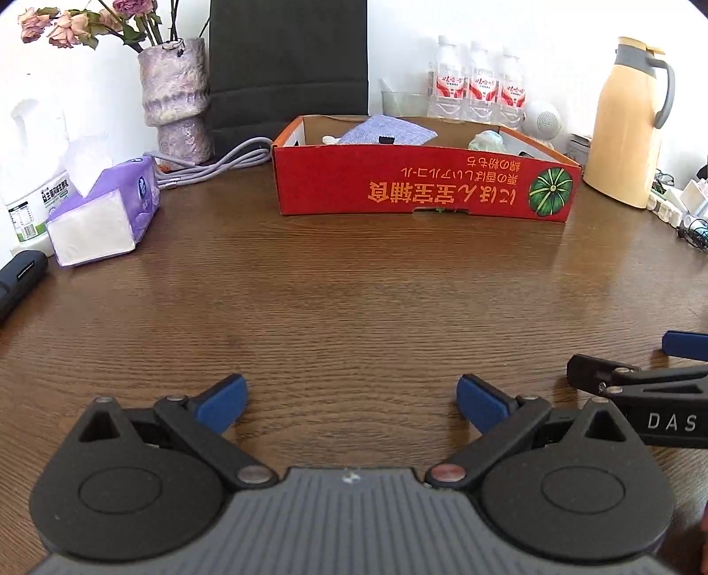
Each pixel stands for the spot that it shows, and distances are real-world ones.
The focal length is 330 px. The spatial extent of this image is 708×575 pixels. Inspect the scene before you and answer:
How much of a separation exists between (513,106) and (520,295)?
18.17 inches

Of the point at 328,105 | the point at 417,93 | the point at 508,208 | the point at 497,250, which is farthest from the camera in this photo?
the point at 417,93

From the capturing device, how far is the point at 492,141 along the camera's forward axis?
39.3 centimetres

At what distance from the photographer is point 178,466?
56 mm

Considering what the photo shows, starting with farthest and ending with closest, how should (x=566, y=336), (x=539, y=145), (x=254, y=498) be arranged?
1. (x=539, y=145)
2. (x=566, y=336)
3. (x=254, y=498)

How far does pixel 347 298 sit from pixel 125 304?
169mm

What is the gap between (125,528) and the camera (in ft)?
0.116

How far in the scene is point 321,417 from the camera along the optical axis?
145mm

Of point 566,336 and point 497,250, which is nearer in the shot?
point 566,336

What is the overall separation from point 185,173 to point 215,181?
0.083 metres

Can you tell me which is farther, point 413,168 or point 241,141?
point 241,141

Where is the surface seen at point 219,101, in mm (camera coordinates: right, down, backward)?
(-211, -308, -427)

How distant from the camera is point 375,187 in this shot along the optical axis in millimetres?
294

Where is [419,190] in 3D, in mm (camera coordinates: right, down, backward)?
(63, -100, -296)

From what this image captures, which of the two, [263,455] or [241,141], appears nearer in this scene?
[263,455]

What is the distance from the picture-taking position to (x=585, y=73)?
0.446 meters

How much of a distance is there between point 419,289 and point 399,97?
0.445 m

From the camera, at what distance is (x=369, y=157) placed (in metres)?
0.274

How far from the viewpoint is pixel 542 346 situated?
17.5 centimetres

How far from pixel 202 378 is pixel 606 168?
0.626 meters

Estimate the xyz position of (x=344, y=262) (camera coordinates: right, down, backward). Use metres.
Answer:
(-0.006, -0.026, -0.245)

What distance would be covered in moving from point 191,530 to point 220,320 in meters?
0.168

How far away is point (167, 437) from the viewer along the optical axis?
0.255 feet
